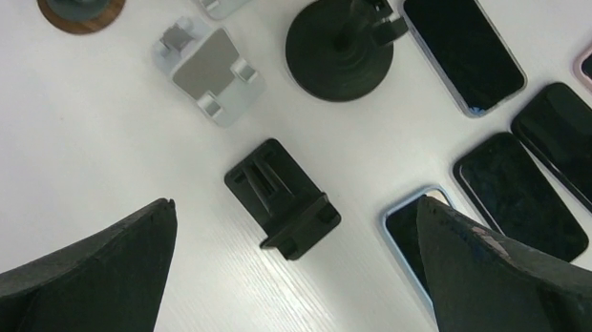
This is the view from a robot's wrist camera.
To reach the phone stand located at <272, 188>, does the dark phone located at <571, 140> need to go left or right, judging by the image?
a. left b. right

a

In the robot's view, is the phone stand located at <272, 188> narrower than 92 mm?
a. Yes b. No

a

